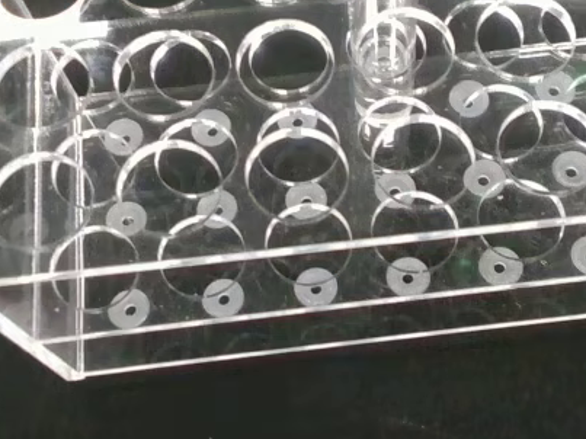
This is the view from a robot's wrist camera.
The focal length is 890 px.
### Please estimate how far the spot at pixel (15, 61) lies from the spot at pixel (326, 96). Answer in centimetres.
6.3

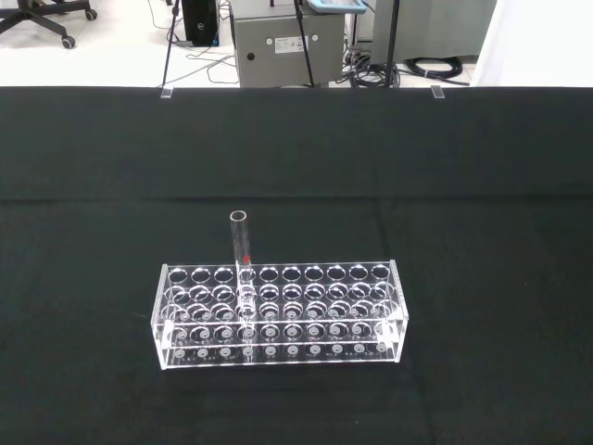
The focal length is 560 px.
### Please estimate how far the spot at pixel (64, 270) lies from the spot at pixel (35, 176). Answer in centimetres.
21.4

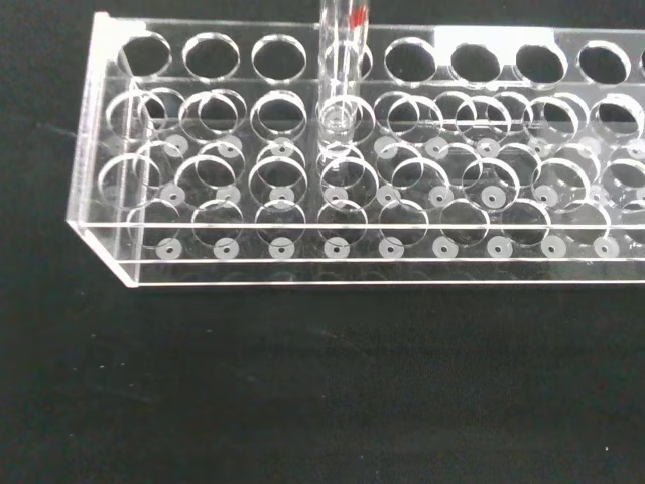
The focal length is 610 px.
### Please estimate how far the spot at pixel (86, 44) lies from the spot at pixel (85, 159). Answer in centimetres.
12.9

